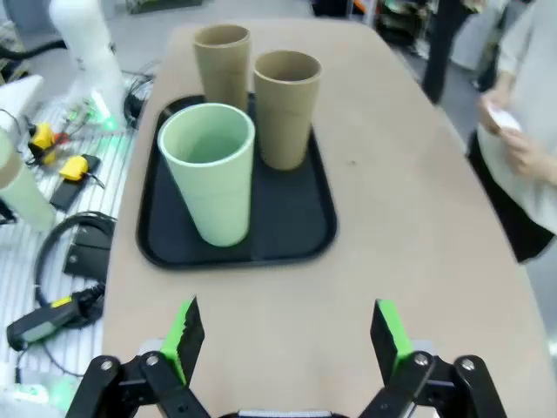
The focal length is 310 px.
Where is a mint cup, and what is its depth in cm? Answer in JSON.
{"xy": [212, 169], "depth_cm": 25.8}
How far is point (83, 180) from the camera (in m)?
0.611
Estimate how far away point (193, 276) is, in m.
0.369
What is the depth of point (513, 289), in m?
0.373
